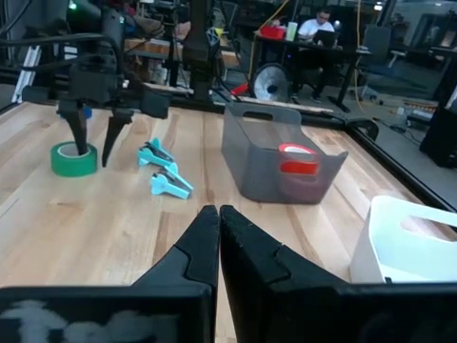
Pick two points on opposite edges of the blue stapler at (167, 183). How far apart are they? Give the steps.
Actual span ~ 4.3 cm
Opposite edges: (158, 171), (177, 197)
Apparent span = sqrt((177 - 158)**2 + (197 - 171)**2) = 32 px
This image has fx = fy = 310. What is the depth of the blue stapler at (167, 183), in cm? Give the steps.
Depth = focal length * actual span / apparent span = 310 * 4.3 / 32 = 41.7 cm
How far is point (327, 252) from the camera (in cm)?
35.0
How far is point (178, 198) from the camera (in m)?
0.403
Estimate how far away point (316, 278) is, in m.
0.059
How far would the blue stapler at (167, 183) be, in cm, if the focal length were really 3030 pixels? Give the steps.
Depth = focal length * actual span / apparent span = 3030 * 4.3 / 32 = 407.2 cm
